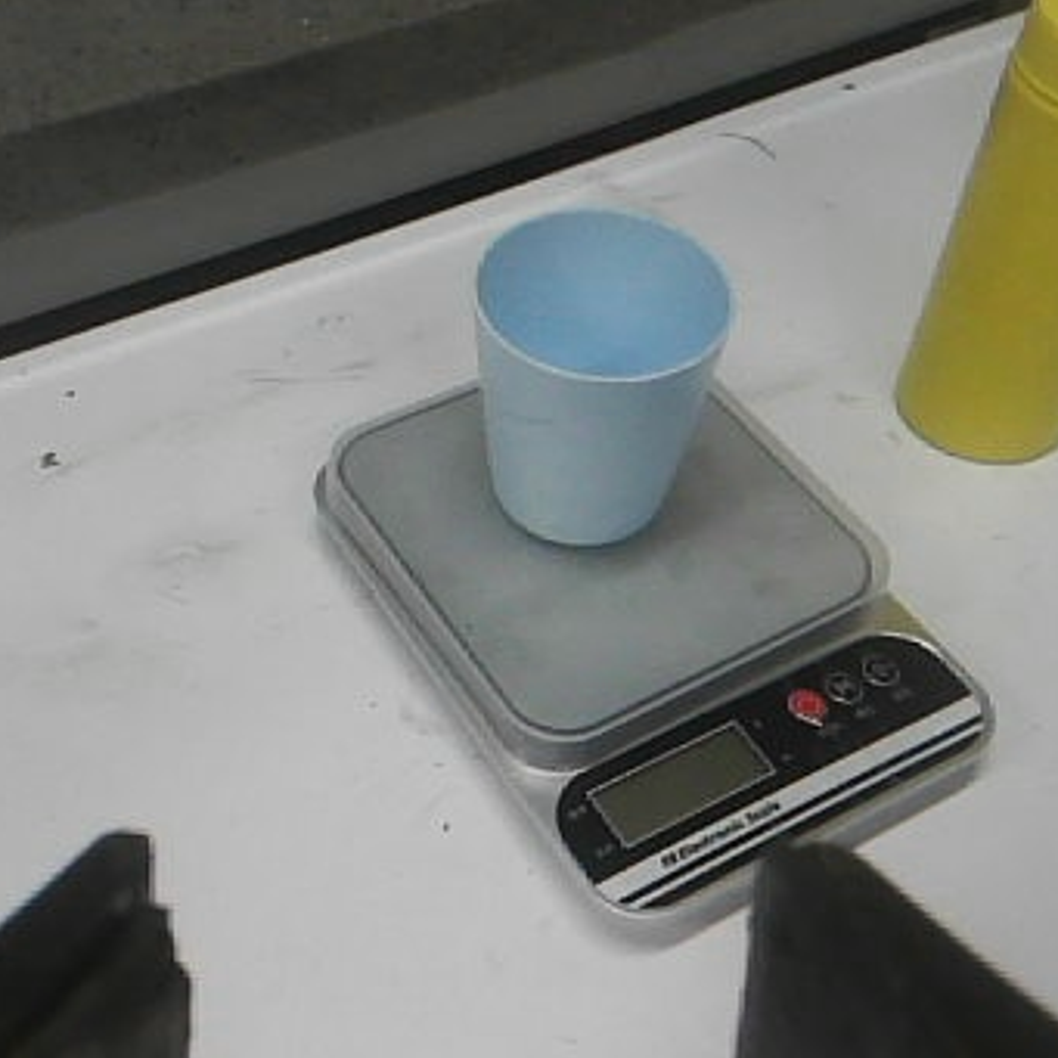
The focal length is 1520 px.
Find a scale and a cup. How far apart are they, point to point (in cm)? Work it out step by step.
Scale: pixel (696, 693), depth ≈ 45.2 cm
Cup: pixel (606, 308), depth ≈ 46.9 cm
Gap in the image plane ≈ 12.0 cm
Depth gap = 46.9 - 45.2 = 1.7 cm
Total distance = √(gap in the image plane² + depth gap²) = √(12.0² + 1.7²) = 12.1 cm
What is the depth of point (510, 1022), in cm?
41.8
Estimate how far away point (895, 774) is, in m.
0.451
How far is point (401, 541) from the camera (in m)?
0.481
